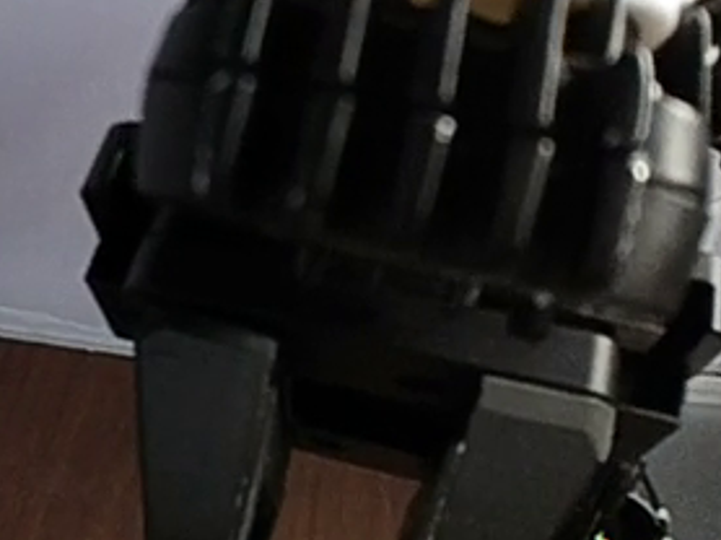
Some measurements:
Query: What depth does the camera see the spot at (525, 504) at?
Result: Roughly 11.1 cm from the viewpoint.
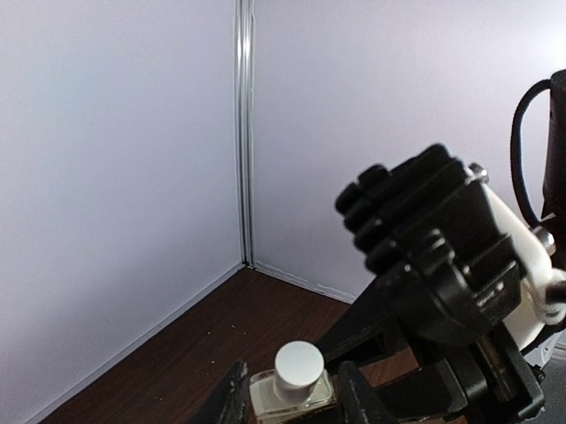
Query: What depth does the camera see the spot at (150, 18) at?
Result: Roughly 45.0 cm from the viewpoint.
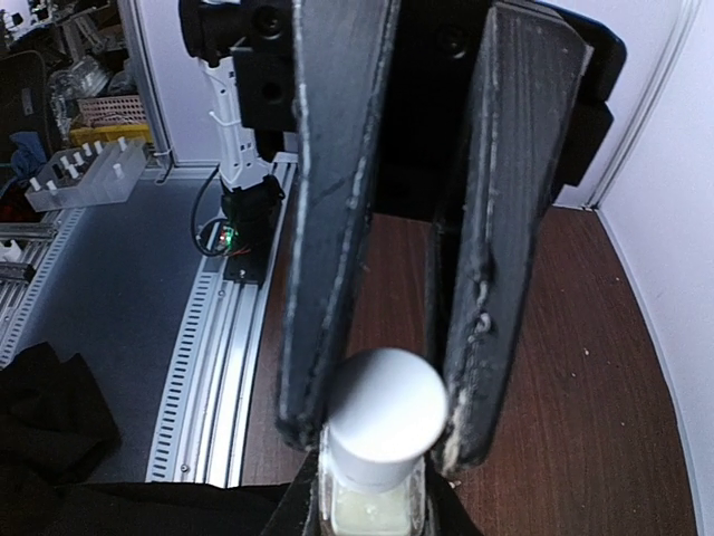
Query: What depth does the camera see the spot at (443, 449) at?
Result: Roughly 4.5 cm from the viewpoint.
